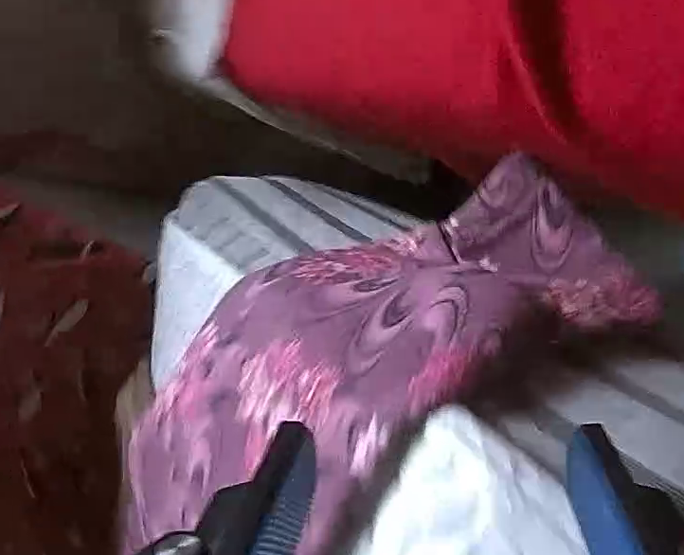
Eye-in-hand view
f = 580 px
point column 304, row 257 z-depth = 8.4in
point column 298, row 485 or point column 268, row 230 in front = Point column 298, row 485
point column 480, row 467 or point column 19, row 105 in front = Point column 480, row 467
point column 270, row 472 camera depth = 4.0in
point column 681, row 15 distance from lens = 4.0in
